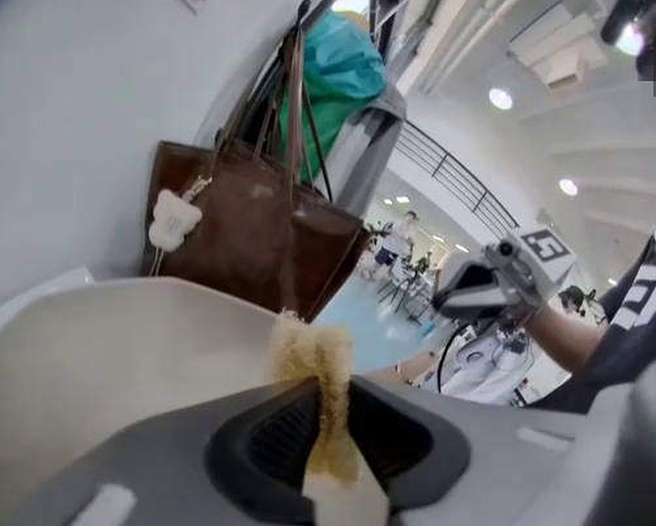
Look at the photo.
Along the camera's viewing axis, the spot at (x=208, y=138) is 286mm out.
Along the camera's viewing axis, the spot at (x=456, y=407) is 57mm out.
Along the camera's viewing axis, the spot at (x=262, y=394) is 75mm out.
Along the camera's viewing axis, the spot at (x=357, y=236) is 321mm out.
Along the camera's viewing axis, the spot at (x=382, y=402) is 73mm out.
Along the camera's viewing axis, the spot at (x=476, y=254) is 224mm out.
